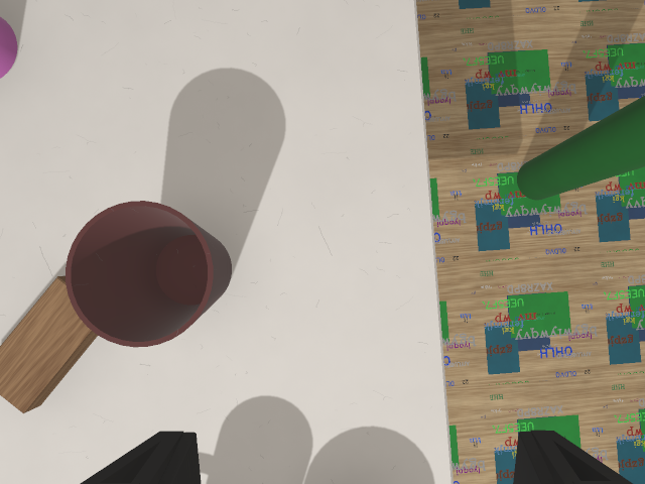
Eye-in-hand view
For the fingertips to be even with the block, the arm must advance 9.9 inches.
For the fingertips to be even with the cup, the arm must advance 10.7 inches.
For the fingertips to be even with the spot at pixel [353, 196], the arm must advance 12.2 inches.
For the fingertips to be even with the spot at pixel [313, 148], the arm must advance 12.6 inches.
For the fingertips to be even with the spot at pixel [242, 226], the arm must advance 11.9 inches.
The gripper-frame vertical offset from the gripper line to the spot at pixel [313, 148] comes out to 0.8 inches up.
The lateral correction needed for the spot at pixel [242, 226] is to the left.
